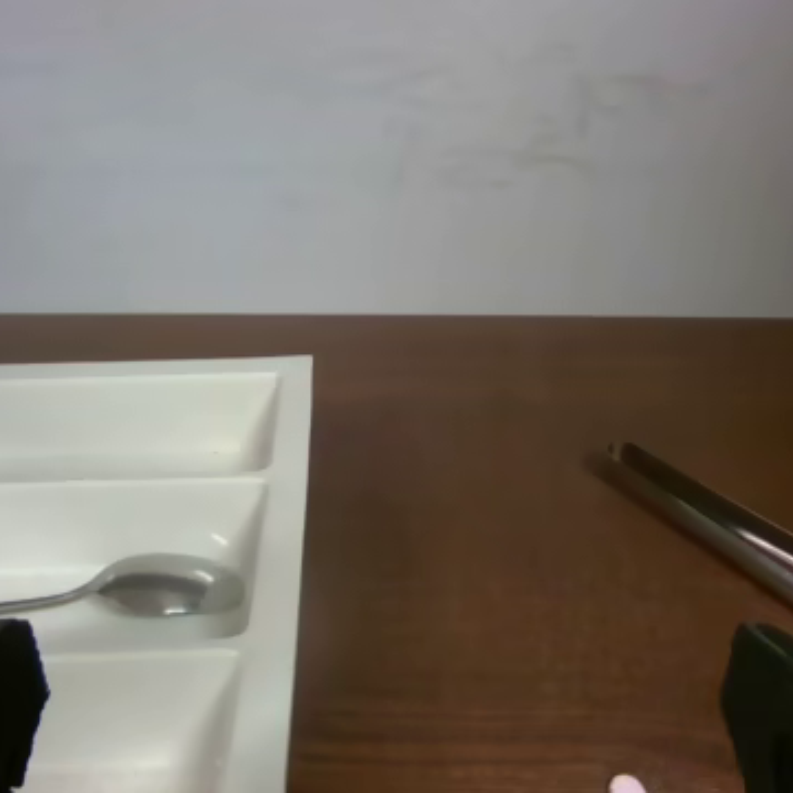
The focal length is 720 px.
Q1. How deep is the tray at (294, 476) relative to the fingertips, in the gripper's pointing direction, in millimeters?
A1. 217 millimeters

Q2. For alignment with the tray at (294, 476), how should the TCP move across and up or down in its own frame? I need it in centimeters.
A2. Left 4 centimeters, down 10 centimeters

